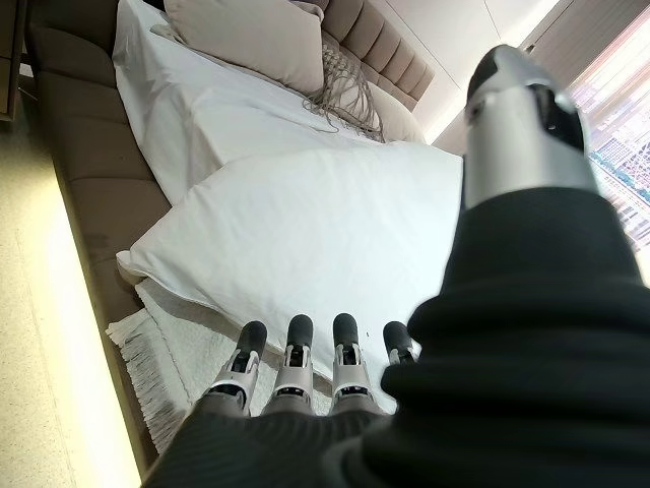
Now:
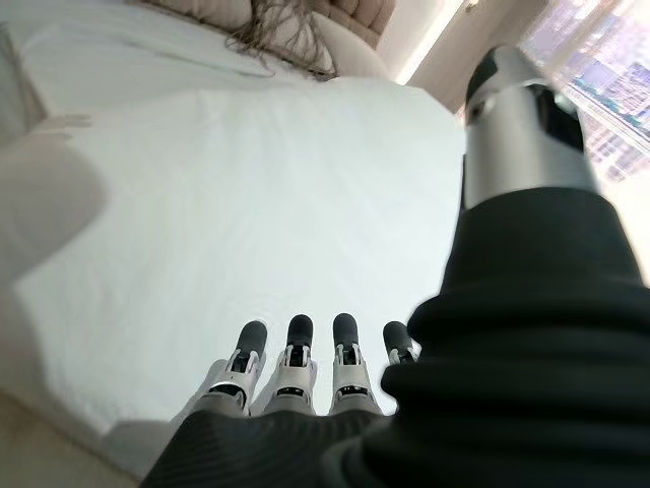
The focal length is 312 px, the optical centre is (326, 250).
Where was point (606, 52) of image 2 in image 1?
[622, 131]
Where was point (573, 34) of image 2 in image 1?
[592, 112]
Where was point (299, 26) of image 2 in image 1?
[358, 94]
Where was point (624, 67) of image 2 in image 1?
[638, 146]
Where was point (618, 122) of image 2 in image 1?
[632, 195]
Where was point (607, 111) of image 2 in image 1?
[623, 185]
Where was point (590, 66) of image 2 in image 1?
[607, 143]
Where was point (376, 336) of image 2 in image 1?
hidden
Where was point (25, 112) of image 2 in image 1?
[192, 149]
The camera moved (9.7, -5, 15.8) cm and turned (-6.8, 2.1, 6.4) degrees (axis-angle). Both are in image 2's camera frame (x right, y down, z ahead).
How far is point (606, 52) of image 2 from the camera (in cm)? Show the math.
Same point in image 1: (622, 131)
Lens distortion: small
Corrected for the turn = (622, 131) rotated by (6.8, -2.1, -6.4) degrees = (600, 58)
Shift in x = 600 − 606 = -6 px, too small to triangulate
Depth by eye ≈ 171.4 cm
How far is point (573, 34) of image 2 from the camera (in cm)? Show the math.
Same point in image 1: (592, 112)
Lens distortion: small
Corrected for the turn = (592, 112) rotated by (6.8, -2.1, -6.4) degrees = (570, 40)
Shift in y = 40 − 34 = 6 px, too small to triangulate
Depth by eye ≈ 179.3 cm
